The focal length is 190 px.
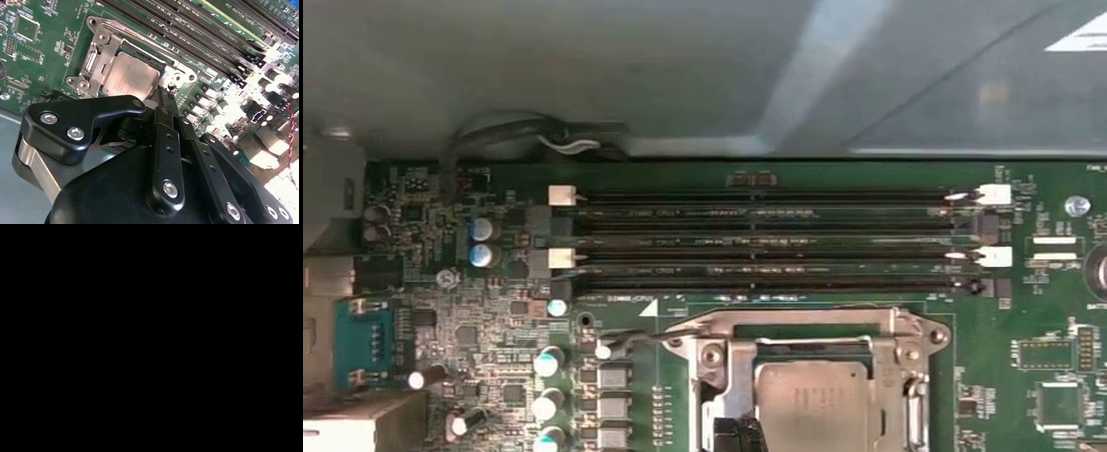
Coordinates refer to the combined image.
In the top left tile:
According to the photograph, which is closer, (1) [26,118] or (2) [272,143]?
(1) [26,118]

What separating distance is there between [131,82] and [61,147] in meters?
0.10

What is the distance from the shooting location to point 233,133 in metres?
0.19

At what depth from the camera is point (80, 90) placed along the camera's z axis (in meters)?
0.17

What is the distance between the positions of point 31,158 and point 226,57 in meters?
0.15

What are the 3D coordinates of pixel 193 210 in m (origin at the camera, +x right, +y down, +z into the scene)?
(0.016, 0.037, 0.068)

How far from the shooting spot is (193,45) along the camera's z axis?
151mm

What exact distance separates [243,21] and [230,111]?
8.2cm

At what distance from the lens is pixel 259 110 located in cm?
17.1

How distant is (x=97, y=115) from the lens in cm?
8.7

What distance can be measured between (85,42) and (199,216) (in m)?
0.15

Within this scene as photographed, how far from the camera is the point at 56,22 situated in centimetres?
14.5

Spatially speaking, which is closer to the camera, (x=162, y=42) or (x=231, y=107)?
(x=162, y=42)

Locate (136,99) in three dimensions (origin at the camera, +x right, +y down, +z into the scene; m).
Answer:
(-0.008, -0.007, 0.117)

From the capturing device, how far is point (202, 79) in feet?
0.55

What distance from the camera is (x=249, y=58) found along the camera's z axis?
152mm

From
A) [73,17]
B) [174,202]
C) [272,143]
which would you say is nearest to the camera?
[174,202]
